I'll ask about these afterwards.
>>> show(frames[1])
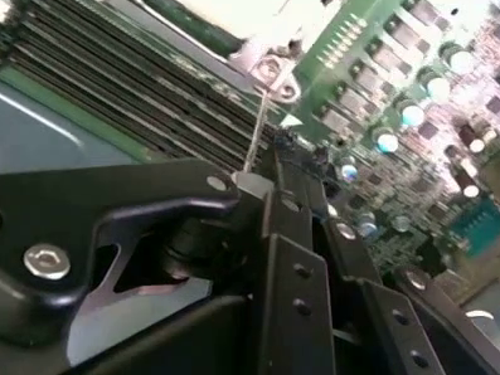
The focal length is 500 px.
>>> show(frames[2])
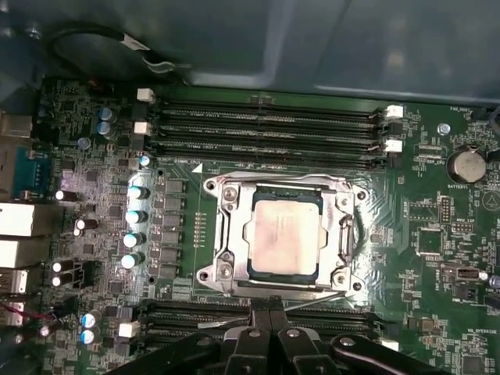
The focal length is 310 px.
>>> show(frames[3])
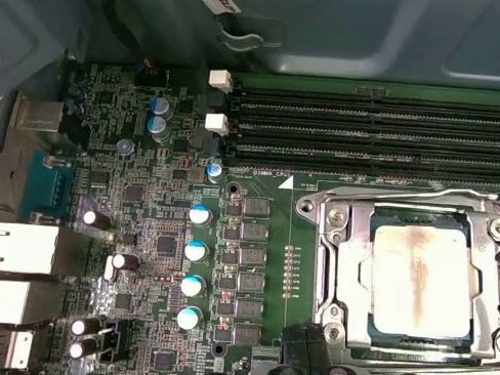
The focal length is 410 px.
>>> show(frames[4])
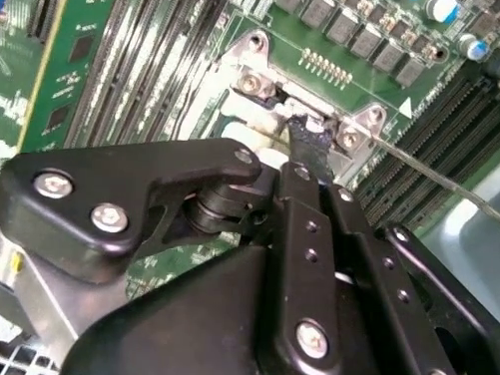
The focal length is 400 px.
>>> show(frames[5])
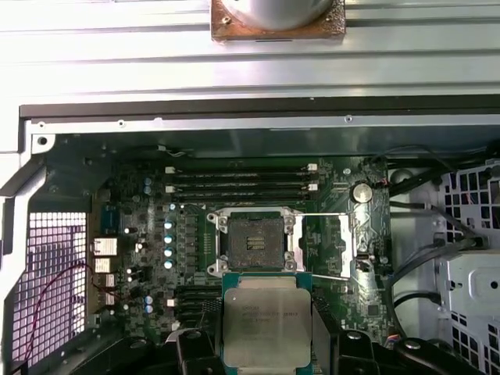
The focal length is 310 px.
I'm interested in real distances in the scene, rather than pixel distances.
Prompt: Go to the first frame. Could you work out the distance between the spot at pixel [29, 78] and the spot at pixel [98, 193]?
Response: 13.3 centimeters

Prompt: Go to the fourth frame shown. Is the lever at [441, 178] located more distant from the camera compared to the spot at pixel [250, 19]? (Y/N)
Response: Y

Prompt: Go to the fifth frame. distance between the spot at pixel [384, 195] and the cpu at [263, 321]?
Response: 23.4 centimeters

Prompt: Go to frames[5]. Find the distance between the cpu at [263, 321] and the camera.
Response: 15.0 centimeters

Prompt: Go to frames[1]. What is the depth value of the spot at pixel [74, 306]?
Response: 7.0 centimeters

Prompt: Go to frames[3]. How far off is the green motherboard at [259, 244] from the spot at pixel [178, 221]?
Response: 3.6 centimeters

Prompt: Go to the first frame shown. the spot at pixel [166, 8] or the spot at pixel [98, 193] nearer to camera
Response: the spot at pixel [98, 193]

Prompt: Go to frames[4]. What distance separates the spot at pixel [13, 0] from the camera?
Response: 14.0 centimeters

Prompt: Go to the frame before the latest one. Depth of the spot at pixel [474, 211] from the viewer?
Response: 17.7 centimeters

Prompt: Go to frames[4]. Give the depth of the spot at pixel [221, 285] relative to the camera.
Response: 7.4 centimeters

